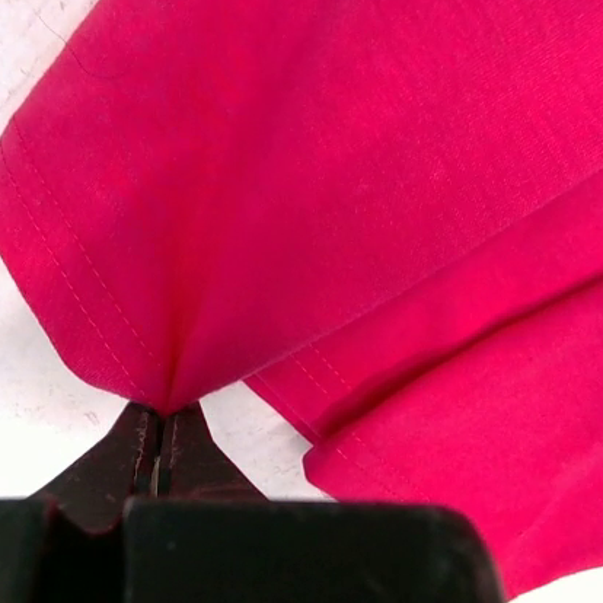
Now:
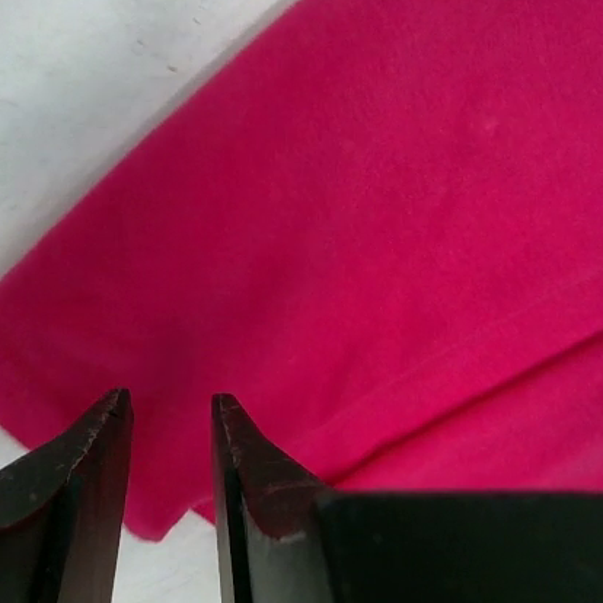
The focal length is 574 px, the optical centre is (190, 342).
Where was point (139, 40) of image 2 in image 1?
out of view
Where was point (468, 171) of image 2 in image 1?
out of view
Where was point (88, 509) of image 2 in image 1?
on the gripper
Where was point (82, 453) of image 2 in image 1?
on the gripper
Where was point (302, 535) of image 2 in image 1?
on the gripper
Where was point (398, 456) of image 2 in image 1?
[517, 339]
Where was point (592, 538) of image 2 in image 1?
on the gripper
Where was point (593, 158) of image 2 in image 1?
out of view
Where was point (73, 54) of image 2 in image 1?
out of view
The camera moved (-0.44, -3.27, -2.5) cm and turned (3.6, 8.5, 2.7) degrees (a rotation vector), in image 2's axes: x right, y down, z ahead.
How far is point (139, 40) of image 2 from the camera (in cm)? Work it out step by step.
Same point in image 1: out of view, so can't triangulate
Depth: about 13.4 cm
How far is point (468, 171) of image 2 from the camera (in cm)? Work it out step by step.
Same point in image 1: out of view, so can't triangulate
Depth: about 14.5 cm
